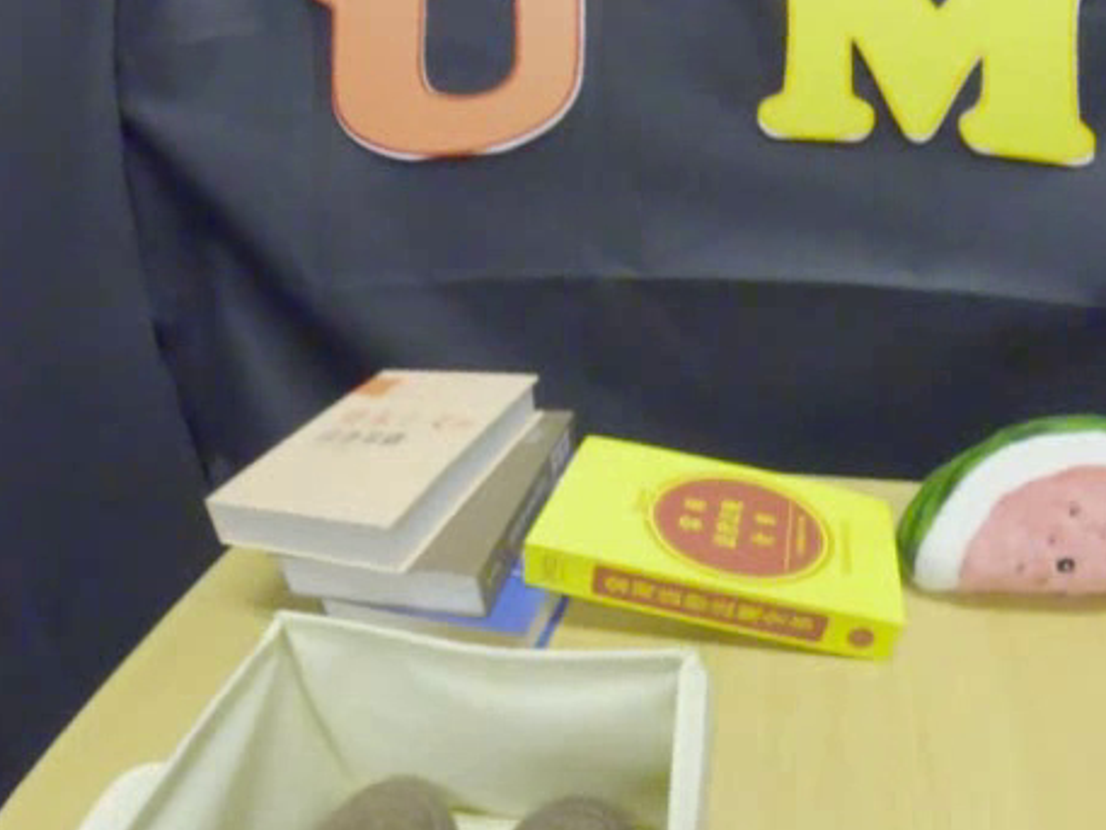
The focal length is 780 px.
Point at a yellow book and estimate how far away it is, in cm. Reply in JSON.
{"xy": [732, 548], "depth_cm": 53.7}
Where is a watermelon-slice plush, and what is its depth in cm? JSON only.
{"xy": [1078, 511], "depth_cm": 51.4}
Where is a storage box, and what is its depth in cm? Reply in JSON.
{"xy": [356, 705], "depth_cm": 32.5}
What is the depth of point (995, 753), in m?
0.428
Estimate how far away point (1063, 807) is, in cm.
38.4
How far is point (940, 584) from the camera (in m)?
0.569
